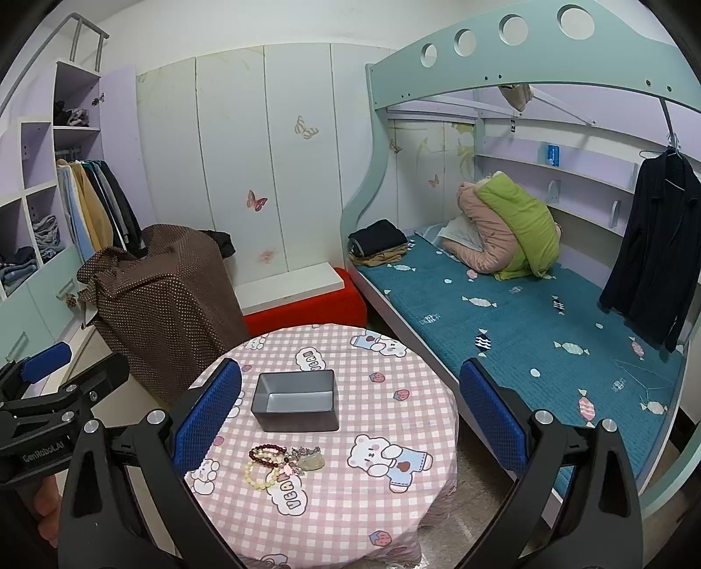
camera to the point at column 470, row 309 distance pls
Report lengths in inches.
The estimated depth of the point at column 470, row 309 from the camera is 44.7 inches.
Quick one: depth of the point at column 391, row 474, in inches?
In this image, the depth of the point at column 391, row 474 is roughly 13.5 inches.
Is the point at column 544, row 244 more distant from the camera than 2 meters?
No.
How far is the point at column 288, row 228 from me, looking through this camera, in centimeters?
The z-distance from the camera to the point at column 288, row 228 is 159.0 centimeters.
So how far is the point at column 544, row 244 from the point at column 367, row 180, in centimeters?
Measured in 3D, the distance from the point at column 544, row 244 to the point at column 367, row 180 is 111.5 centimeters.
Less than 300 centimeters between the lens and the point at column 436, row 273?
Yes.
